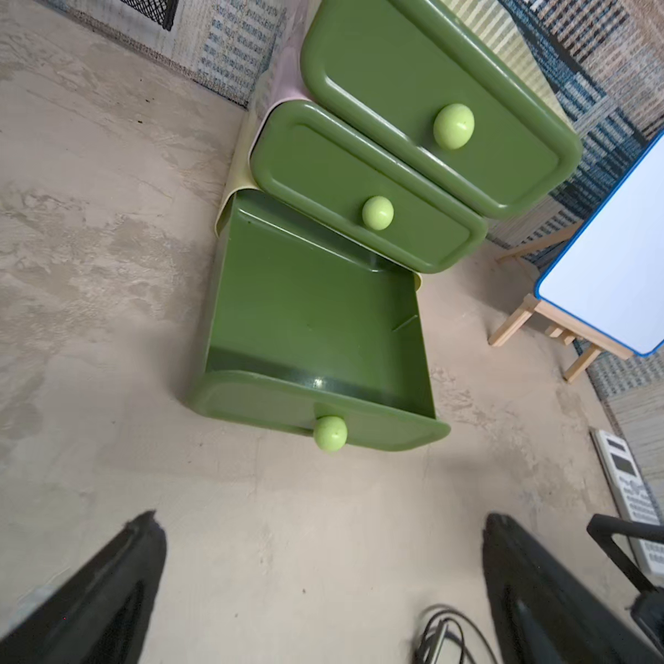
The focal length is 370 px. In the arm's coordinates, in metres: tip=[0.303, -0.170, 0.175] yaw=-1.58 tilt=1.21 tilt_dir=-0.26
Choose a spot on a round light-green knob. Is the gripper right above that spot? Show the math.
Round light-green knob: pixel (453, 125)
Spot straight below the gripper: (166, 585)
Gap right in the picture ≈ 0.060 m
Gap up in the picture ≈ 0.199 m
Picture right, in the arm's axes = (cos(yaw), sin(yaw)) = (cos(-1.58), sin(-1.58)) = (-0.009, -1.000)
Picture up, in the arm's axes = (-sin(yaw), cos(yaw)) = (1.000, -0.009)
Move = gap right × picture right + gap up × picture up = 0.060 × (-0.009, -1.000) + 0.199 × (1.000, -0.009) = (0.198, -0.062) m
Target = tip + move = (0.303, -0.170) + (0.198, -0.062) = (0.501, -0.232) m
Distance to move = √(0.198² + (-0.062)²) = 0.207 m
Lined up (within 0.02 m)? 0.207 ≥ 0.02, so no
